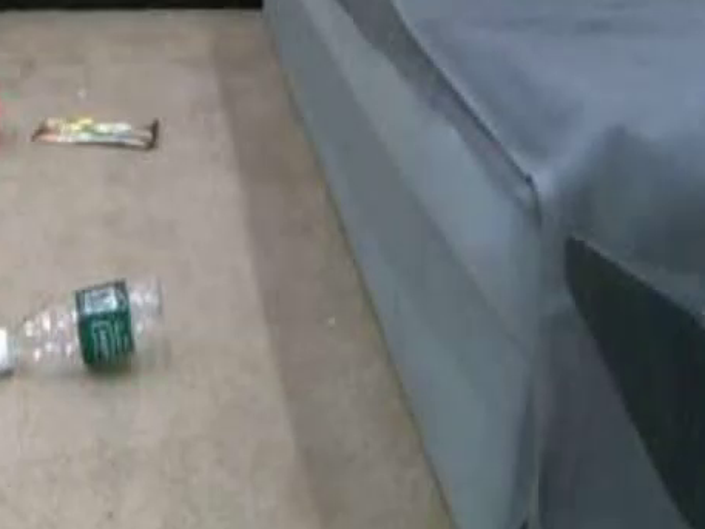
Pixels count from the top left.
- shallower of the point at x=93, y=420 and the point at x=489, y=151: the point at x=489, y=151
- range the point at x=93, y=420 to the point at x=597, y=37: 499mm
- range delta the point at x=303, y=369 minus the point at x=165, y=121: -480mm
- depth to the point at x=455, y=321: 605mm
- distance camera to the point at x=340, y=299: 919mm
